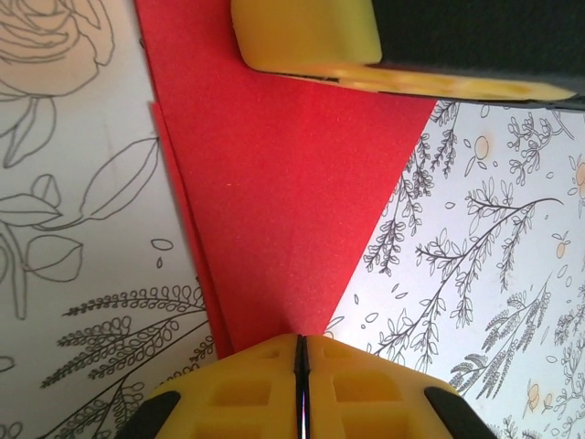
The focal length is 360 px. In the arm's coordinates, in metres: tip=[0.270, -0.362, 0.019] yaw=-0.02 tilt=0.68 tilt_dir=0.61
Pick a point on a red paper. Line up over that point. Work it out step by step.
Red paper: pixel (289, 165)
Where the gripper would land: (295, 345)
Offset right in the picture ≈ -0.002 m
Offset up in the picture ≈ 0.048 m
Picture right, in the arm's axes = (cos(yaw), sin(yaw)) = (cos(-0.02), sin(-0.02)) = (1.000, -0.020)
Picture up, in the arm's axes = (-sin(yaw), cos(yaw)) = (0.020, 1.000)
Move = offset right × picture right + offset up × picture up = -0.002 × (1.000, -0.020) + 0.048 × (0.020, 1.000) = (-0.001, 0.048) m
Goal = tip + move = (0.270, -0.362) + (-0.001, 0.048) = (0.269, -0.314) m
Length of the move = √((-0.001)² + 0.048²) = 0.048 m
Already lined up (within 0.02 m)? 0.048 ≥ 0.02, so no
